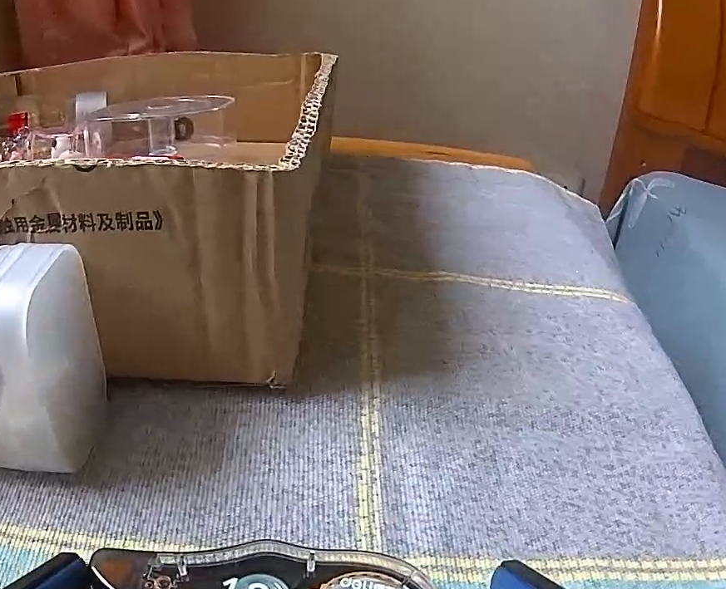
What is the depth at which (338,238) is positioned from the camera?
1.005 feet

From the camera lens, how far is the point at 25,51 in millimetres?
708

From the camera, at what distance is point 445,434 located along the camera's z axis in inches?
7.64

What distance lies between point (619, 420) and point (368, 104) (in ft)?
3.09

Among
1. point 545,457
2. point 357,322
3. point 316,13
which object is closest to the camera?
point 545,457

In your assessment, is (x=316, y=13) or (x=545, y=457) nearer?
(x=545, y=457)

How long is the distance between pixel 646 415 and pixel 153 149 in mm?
267

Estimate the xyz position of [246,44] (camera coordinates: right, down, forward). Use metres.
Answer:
(-0.187, -0.443, 1.008)

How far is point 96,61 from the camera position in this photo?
1.194 ft

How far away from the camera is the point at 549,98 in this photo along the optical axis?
1.05 metres

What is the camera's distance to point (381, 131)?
109.3 centimetres

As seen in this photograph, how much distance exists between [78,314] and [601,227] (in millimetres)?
350

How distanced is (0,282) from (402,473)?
0.409ft

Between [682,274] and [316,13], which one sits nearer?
[682,274]

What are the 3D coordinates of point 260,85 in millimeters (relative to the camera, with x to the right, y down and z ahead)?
(-61, -136, 379)

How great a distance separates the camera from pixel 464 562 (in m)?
0.15

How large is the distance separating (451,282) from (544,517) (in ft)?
0.43

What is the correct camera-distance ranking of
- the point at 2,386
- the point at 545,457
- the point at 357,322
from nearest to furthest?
the point at 2,386 → the point at 545,457 → the point at 357,322

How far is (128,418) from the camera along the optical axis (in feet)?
0.61

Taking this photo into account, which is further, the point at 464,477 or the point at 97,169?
the point at 464,477

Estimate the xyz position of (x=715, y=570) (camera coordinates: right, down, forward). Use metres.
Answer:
(0.112, 0.077, 0.154)

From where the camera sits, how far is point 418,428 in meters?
0.20

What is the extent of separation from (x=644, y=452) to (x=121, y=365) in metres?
0.18
